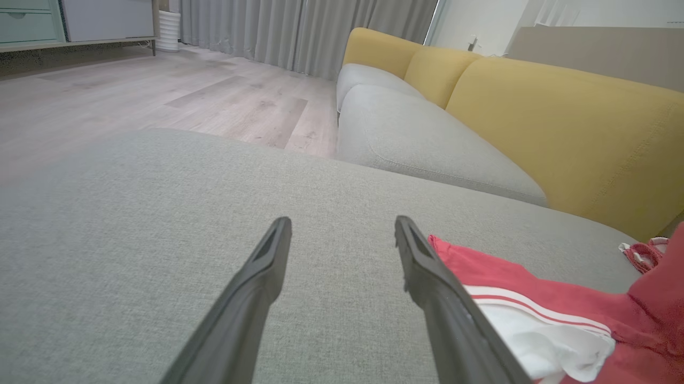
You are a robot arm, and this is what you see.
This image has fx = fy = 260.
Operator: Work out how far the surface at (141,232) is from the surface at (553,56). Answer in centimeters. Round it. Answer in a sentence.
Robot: The distance is about 175 cm.
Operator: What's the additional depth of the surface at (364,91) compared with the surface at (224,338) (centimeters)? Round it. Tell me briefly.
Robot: Roughly 125 cm farther from the camera.
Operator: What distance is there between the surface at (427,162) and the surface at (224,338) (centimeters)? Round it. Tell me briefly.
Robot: Straight line: 66 cm.
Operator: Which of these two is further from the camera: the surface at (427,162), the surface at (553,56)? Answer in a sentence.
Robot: I think the surface at (553,56).
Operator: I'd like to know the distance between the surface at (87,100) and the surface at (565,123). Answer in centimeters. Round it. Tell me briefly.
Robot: Around 203 cm.
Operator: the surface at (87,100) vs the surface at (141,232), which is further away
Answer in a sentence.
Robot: It's the surface at (87,100).
